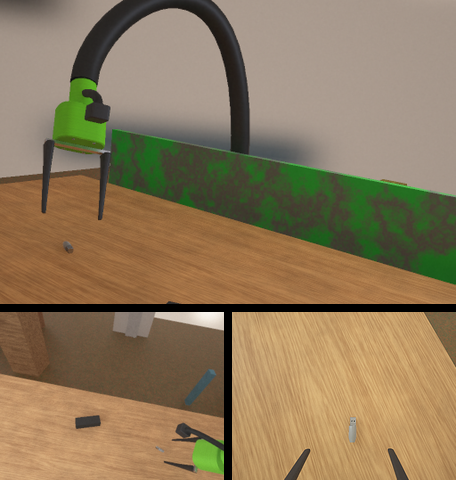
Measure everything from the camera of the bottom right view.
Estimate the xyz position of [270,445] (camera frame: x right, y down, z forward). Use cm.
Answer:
(-9.2, 6.3, 17.7)

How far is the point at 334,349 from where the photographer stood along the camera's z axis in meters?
0.216

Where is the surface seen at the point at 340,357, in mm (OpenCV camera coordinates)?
(-6, -64, 213)

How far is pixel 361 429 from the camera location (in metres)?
0.191

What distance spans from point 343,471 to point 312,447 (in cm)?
5.1

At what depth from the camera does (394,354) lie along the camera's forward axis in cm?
22.5

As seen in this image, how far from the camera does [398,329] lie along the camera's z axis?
9.38 inches

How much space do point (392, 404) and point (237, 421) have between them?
8.49 inches

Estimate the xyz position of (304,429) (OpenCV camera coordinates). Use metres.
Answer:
(-0.053, 0.045, 0.185)

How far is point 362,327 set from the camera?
231 millimetres

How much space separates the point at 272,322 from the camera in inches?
8.53

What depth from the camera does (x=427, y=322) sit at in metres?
0.249

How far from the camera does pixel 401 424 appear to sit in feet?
0.647

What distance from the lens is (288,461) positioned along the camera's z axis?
17.5 cm
